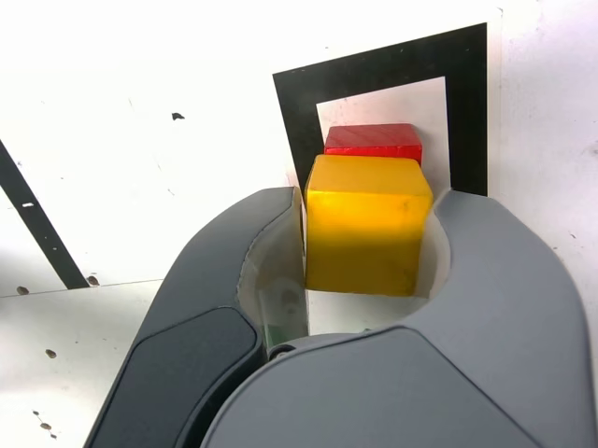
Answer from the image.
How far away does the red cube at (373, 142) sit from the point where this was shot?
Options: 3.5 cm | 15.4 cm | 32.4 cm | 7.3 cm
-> 15.4 cm
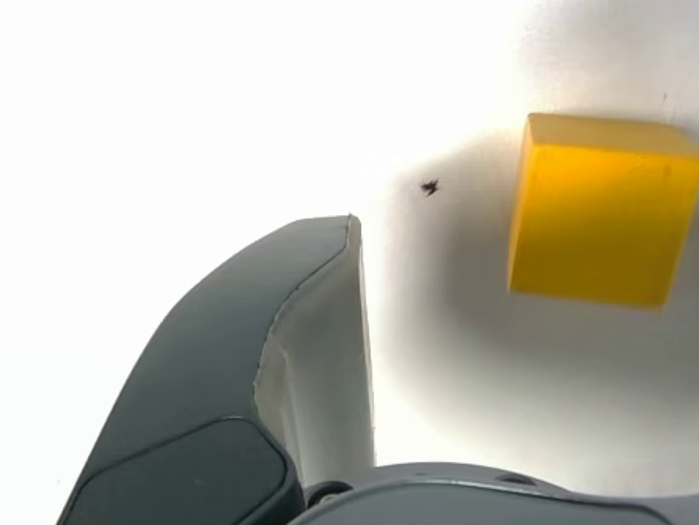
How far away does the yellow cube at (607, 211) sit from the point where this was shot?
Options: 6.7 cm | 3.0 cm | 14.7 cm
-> 14.7 cm
